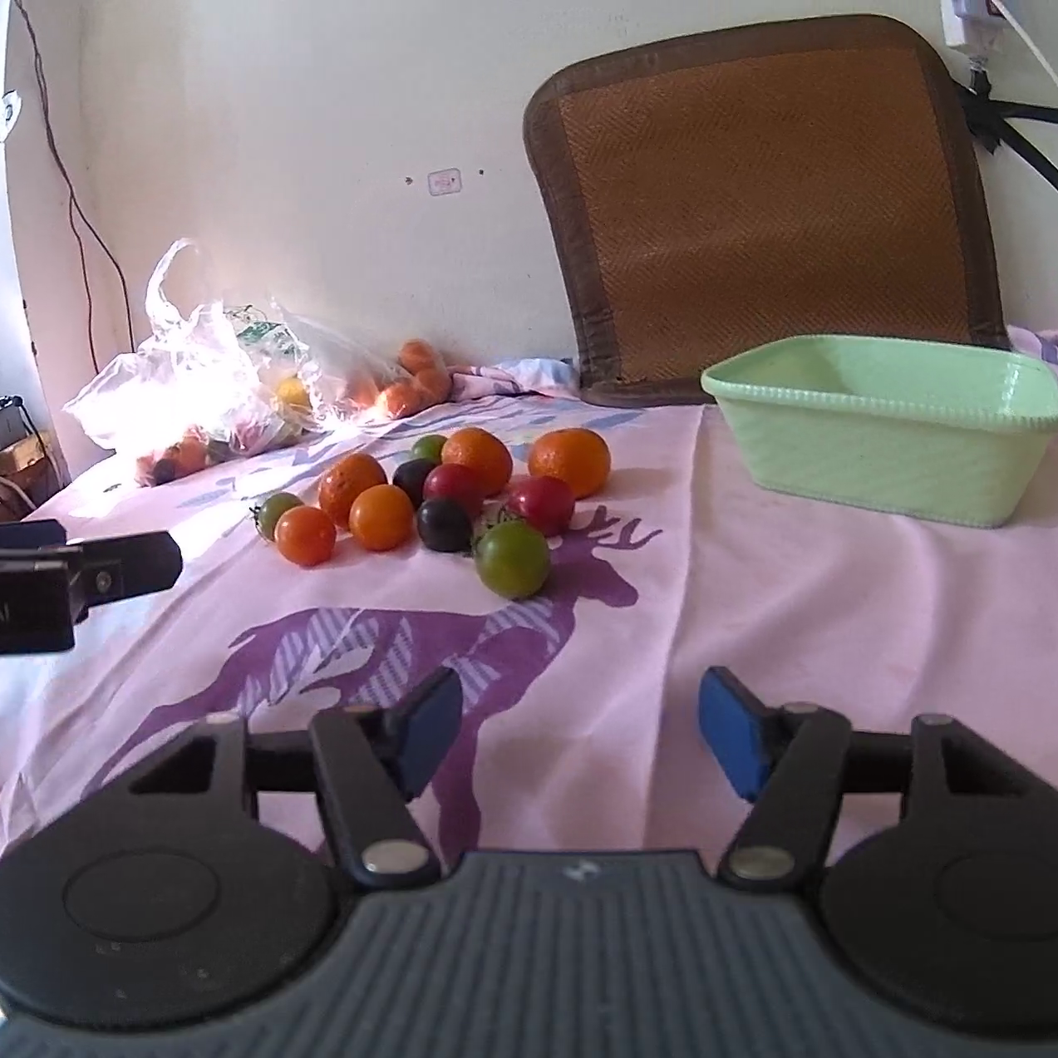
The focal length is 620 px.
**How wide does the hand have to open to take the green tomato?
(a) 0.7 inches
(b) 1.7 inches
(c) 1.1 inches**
(c) 1.1 inches

